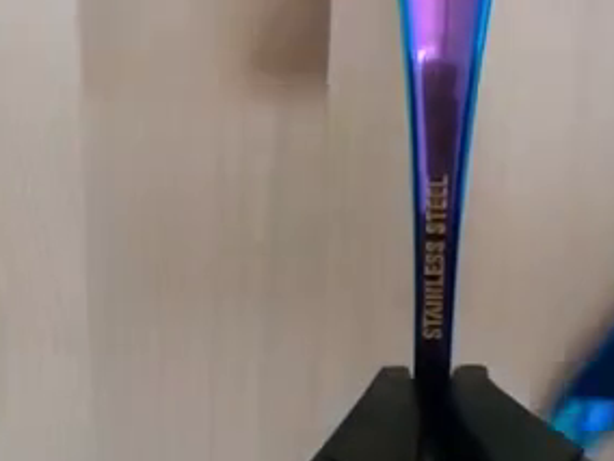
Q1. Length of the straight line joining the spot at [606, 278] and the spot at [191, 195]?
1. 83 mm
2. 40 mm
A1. 1

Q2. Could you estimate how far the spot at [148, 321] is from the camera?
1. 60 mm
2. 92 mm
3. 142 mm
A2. 3

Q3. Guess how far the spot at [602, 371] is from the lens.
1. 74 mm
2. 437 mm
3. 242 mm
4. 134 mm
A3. 4

